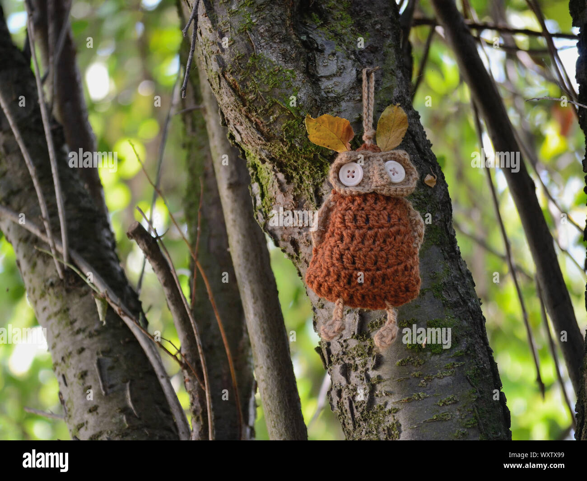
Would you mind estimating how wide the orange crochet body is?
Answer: 7.6 centimeters
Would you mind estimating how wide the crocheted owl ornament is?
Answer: 7.0 centimeters
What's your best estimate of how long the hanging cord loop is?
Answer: 5.4 centimeters
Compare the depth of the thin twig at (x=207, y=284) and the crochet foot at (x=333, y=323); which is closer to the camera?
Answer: The crochet foot
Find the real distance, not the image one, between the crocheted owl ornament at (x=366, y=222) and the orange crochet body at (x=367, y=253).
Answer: 2.1 centimeters
